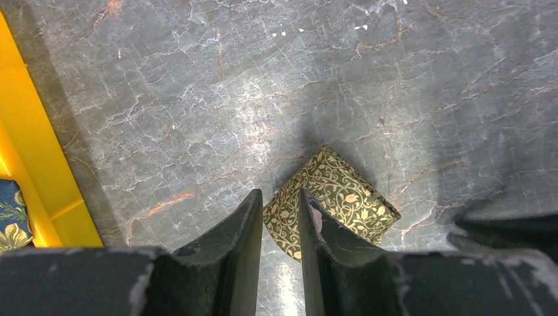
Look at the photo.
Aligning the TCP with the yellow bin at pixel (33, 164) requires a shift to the left.
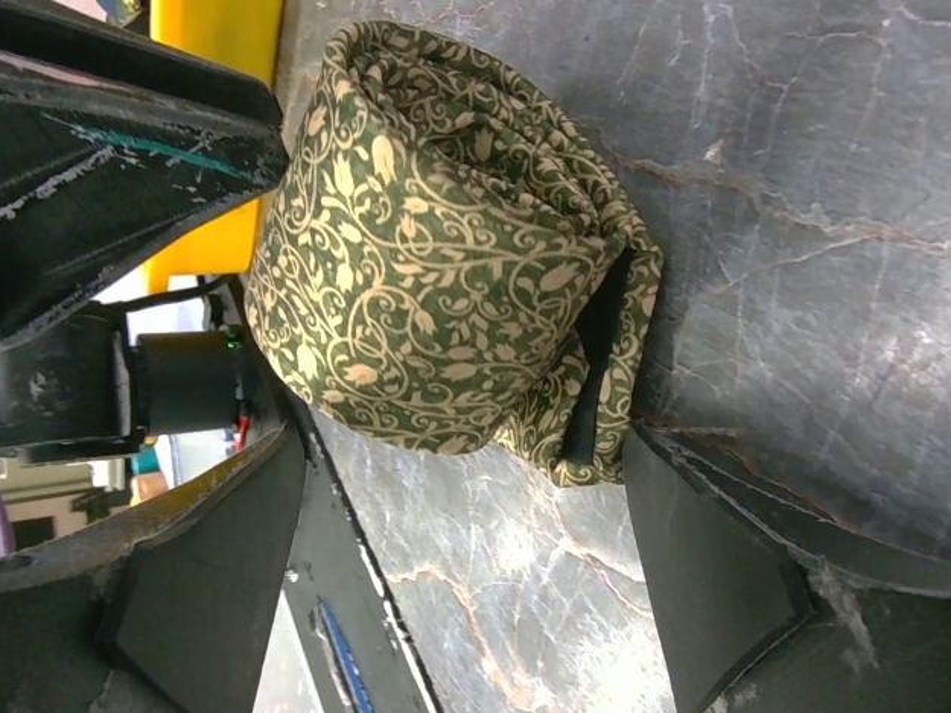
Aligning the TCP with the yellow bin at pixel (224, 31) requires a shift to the left.
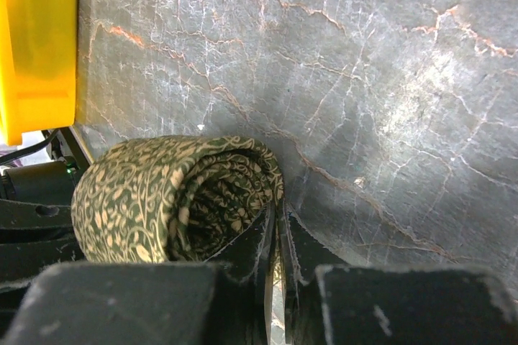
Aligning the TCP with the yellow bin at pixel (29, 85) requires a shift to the left.
